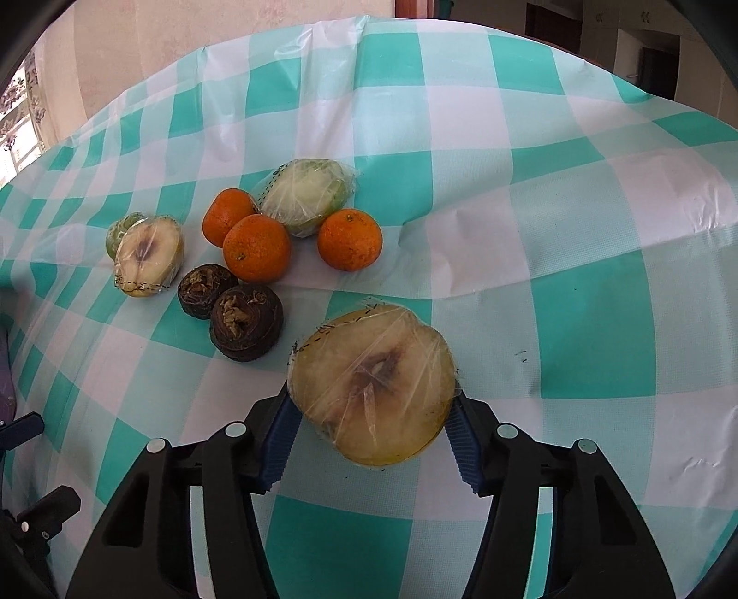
- does the point at x=490, y=502 sit further than 3 in away from the lens
Write 1 for yes and 0 for no.
= 1
- How much distance separates the camera from the point at x=409, y=159? (Unit: inches) Just the number.
= 7.1
- How far back from the lens is the point at x=566, y=468? (Unit: inches) Just the number.
= 2.3
- How much distance separates the camera from the point at x=474, y=303? (Unit: inches) Just the number.
= 5.6
- Give me the direct distance from the point at x=181, y=153 to the point at x=490, y=502. (Unit: inches) Just the number.
= 14.8
- From where this photo was taken, how far away is the point at x=181, y=153? (Unit: inches) Just the number.
= 8.7
- Depth reading at the point at x=362, y=111? (Unit: inches) Just the number.
= 7.0
- Determine whether the point at x=220, y=386 is positioned at a distance of less than 3 in from the camera. Write 1 for yes and 0 for no.
= 0
